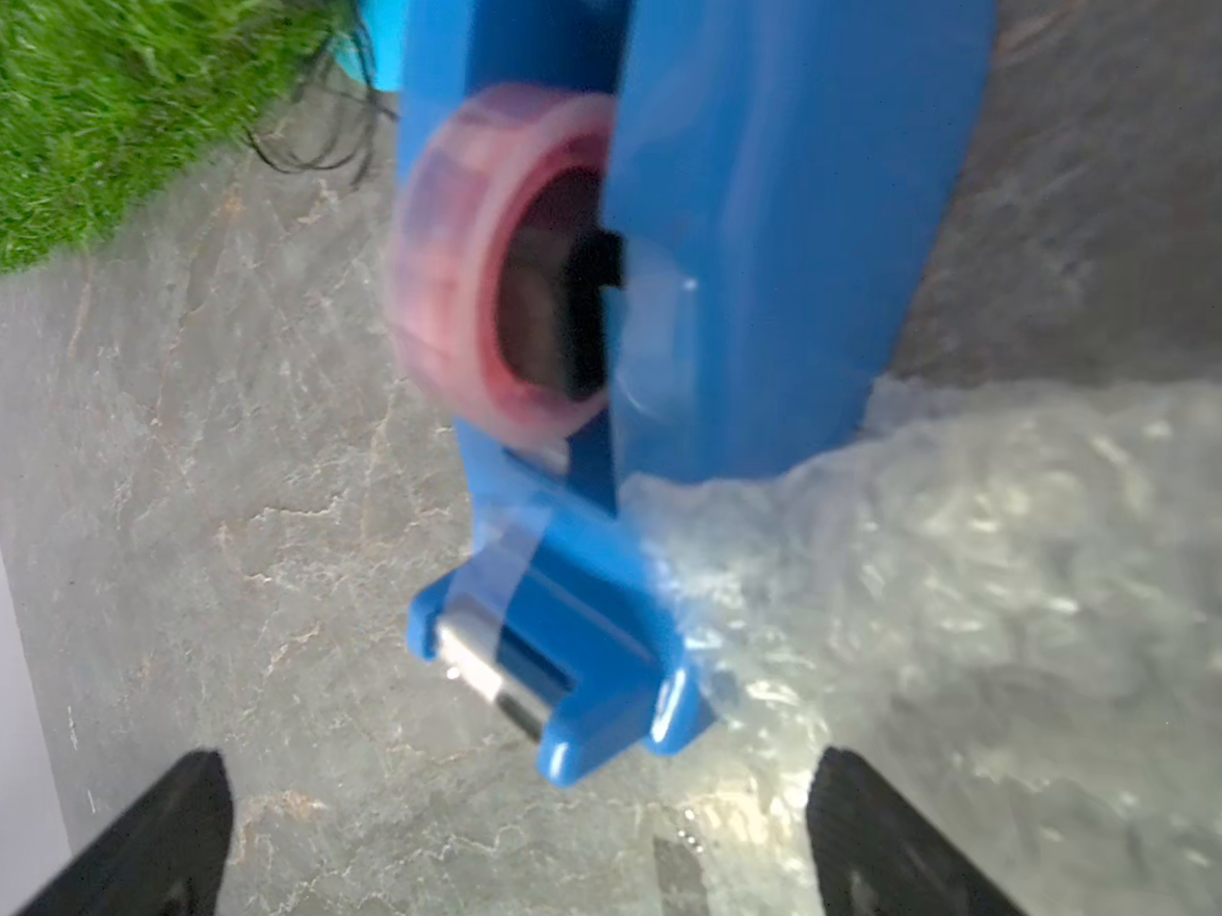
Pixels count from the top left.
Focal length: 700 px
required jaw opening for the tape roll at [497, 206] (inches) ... 0.9
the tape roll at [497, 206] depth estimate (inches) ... 2.9
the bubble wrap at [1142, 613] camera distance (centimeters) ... 8.4
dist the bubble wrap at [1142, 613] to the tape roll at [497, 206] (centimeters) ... 8.9
